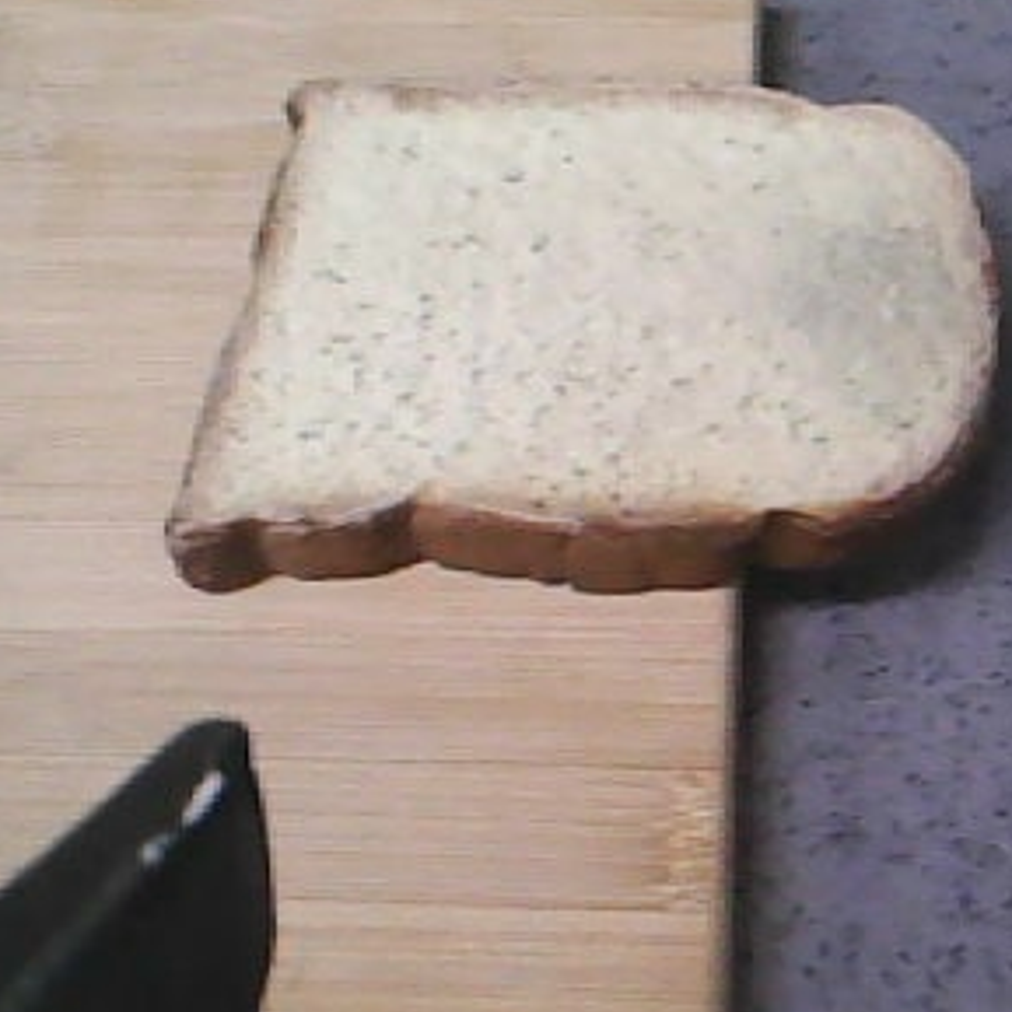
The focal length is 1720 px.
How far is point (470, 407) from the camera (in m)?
0.298
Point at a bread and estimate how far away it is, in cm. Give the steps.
Pixel: (607, 341)
Opposite edges: (232, 337), (992, 337)
Size in pixels = 992 - 232 = 760 px
Real size: about 13.6 cm
Depth = focal length * real size / size in pixels = 1720 * 13.6 / 760 = 30.8 cm
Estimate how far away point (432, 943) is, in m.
0.258
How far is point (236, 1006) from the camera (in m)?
0.102
